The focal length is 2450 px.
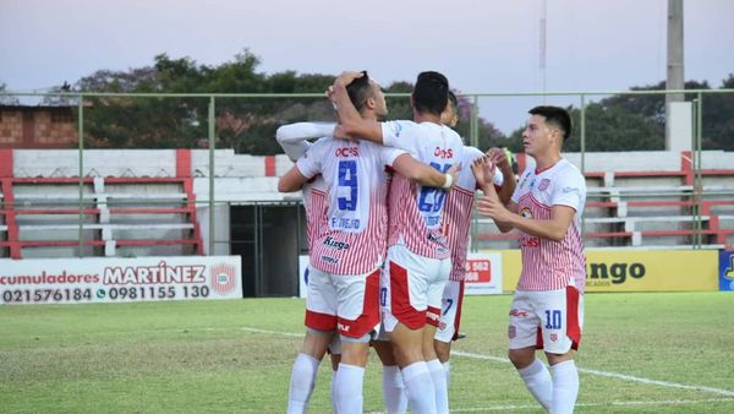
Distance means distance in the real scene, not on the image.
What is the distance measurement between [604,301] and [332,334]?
3021 centimetres

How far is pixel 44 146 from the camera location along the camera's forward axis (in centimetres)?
6090

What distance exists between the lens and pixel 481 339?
3017 centimetres

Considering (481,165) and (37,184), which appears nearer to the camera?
(481,165)

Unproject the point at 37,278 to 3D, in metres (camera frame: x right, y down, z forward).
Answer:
(-6.38, 1.38, 47.47)

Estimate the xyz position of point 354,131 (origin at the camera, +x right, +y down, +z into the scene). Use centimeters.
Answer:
(-8, -45, 1455)

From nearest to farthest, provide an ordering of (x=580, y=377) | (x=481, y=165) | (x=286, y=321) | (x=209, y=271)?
(x=481, y=165) → (x=580, y=377) → (x=286, y=321) → (x=209, y=271)

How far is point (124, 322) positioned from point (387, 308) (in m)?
23.1

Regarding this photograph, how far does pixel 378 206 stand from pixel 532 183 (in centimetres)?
186

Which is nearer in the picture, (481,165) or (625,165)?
(481,165)

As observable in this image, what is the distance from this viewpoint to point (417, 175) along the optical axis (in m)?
14.5

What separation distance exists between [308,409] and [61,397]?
259 centimetres

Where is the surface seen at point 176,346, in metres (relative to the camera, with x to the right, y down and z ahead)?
(-2.28, 1.67, 29.45)

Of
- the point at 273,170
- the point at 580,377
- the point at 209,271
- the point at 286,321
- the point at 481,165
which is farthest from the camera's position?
the point at 273,170

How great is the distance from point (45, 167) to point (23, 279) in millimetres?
10464

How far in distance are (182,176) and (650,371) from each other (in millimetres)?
36022

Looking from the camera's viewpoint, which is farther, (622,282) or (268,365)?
(622,282)

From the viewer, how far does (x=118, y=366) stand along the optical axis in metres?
25.1

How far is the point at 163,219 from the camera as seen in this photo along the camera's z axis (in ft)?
186

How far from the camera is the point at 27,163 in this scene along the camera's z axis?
192 ft

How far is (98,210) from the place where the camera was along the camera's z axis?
54.4 meters

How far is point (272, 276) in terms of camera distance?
57.1 m

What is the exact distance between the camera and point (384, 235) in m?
15.0
